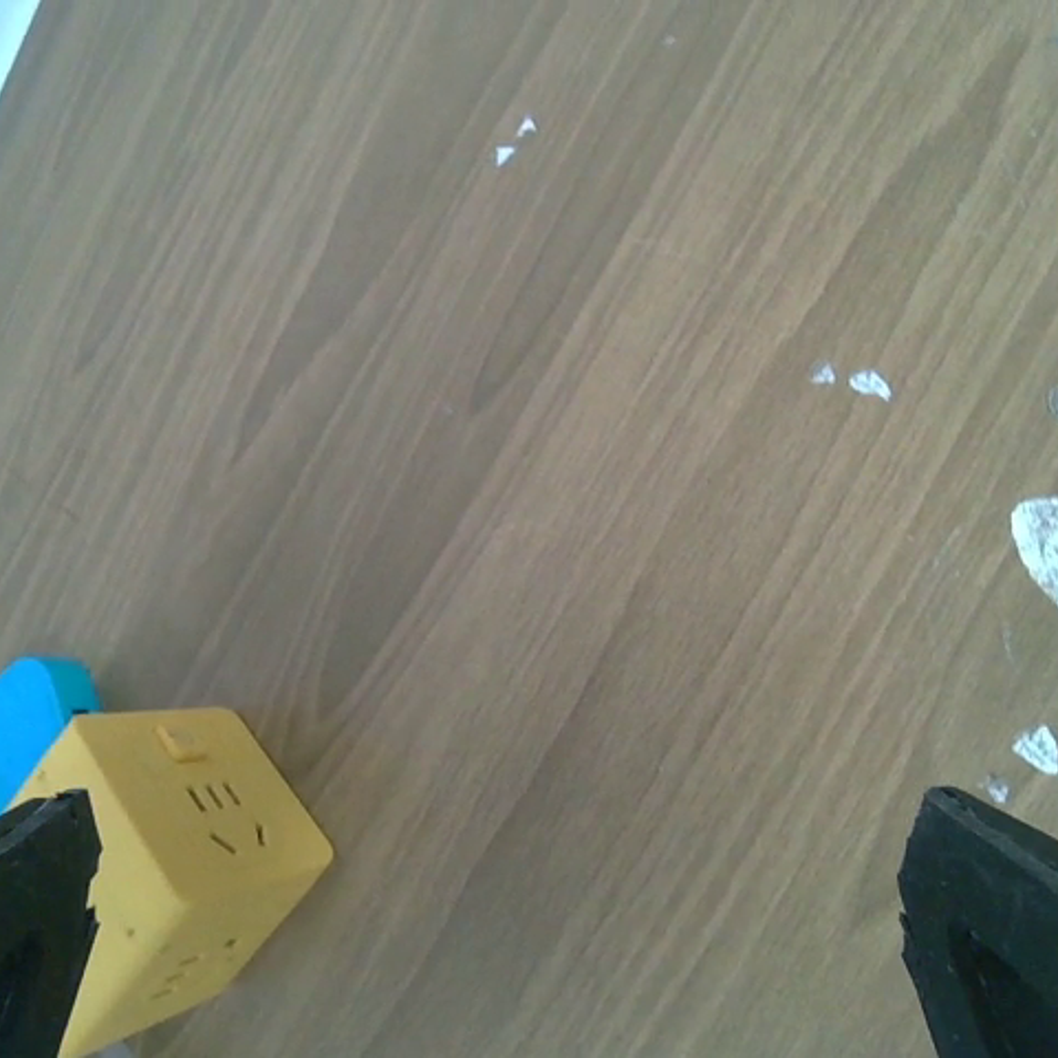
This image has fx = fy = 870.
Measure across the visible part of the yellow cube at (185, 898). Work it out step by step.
True size ~ 8.3 cm
Edges: (151, 710), (205, 1001)
Size in pixels = sqrt((205 - 151)**2 + (1001 - 710)**2) = 296 px
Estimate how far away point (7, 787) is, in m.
0.28
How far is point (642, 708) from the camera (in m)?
0.21
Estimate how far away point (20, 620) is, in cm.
31.6
